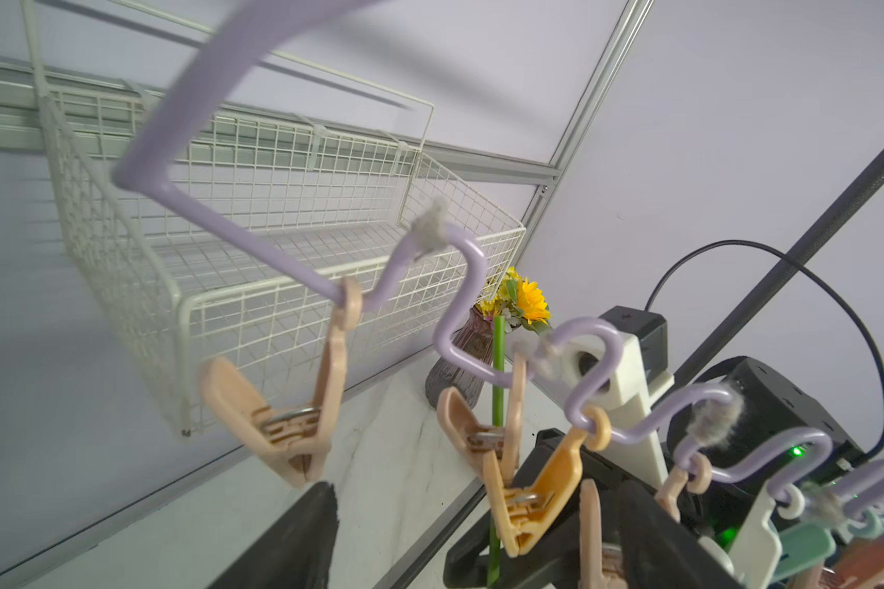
**Quick check: is the hand left or right of the sunflower bouquet located at x=517, y=304 in the frame?**
left

**Determine whether the sunflower bouquet located at x=517, y=304 is down or up from the peach clothespin located at x=524, y=508 in the image.**
up

**Which direction should the gripper move sideways to line up with the peach clothespin located at x=524, y=508?**
right

**does moving the peach clothespin located at x=524, y=508 to the sunflower bouquet located at x=517, y=304 mean bringing it closer to the camera or farther from the camera?**
farther

